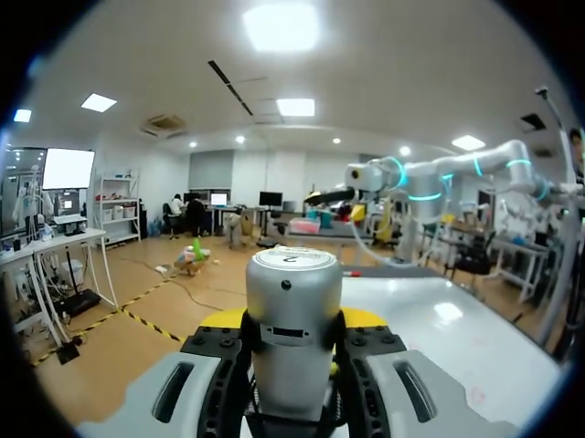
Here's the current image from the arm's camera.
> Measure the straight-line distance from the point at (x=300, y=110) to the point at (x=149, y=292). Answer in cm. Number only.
347
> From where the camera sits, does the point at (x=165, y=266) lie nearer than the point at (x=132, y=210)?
Yes
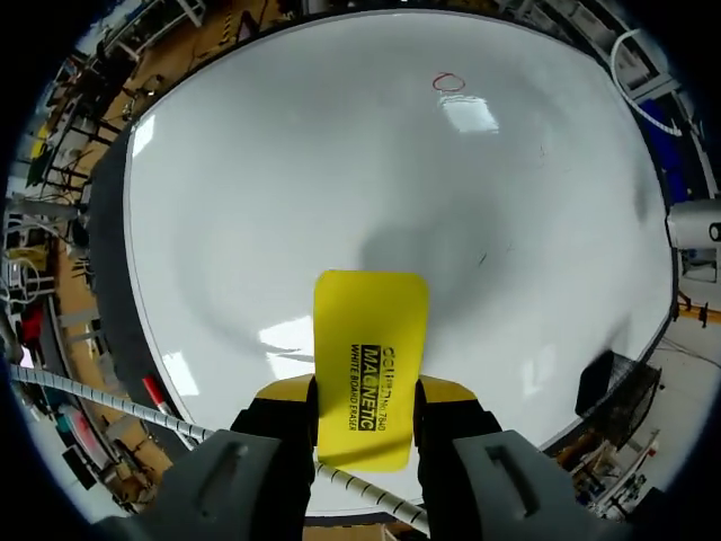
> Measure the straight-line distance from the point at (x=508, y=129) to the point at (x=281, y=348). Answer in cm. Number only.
27
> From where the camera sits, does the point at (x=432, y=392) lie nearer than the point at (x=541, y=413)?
Yes
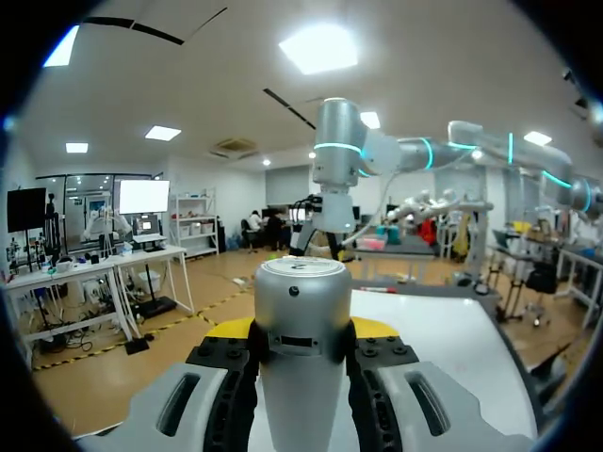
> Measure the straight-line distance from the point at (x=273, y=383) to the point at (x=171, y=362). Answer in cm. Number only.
166
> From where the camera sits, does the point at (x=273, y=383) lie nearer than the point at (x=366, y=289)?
Yes
